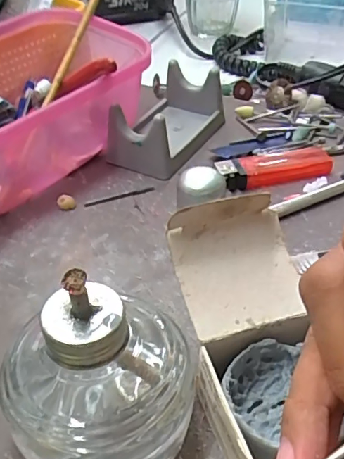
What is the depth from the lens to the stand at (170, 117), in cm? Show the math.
Opposite edges: (114, 165), (218, 69)
Physical span across the view ≈ 10.5 cm
Apparent span = √((218 − 114)² + (165 − 69)²) = 142 px
Focal length ≈ 480 px
Depth = focal length × physical span / apparent span = 480 × 10.5 / 142 = 35.5 cm
